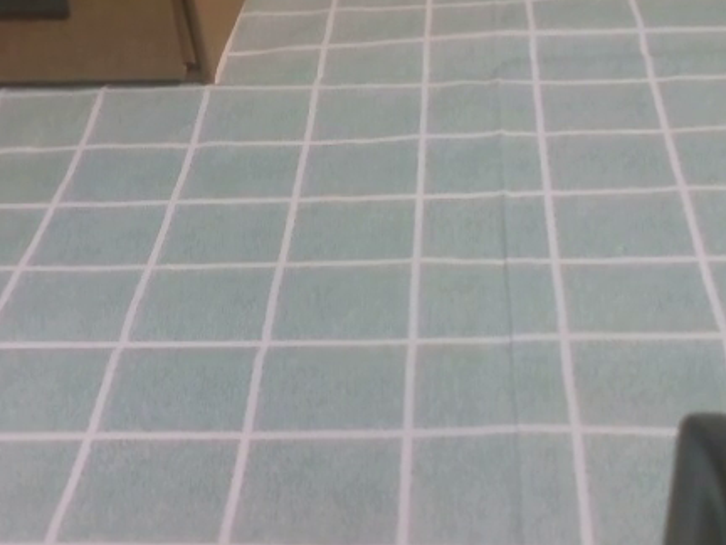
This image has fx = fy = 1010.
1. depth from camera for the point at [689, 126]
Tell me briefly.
It's roughly 389 millimetres from the lens.
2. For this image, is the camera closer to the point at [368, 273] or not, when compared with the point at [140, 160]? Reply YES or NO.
YES
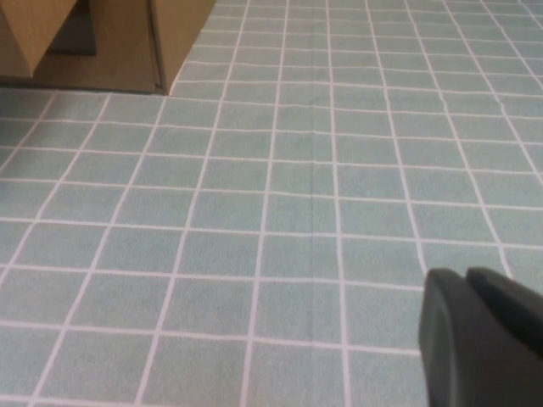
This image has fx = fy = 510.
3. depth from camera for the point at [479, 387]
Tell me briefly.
It's roughly 67 millimetres from the lens.
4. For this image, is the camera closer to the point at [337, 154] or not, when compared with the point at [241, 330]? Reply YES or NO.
NO
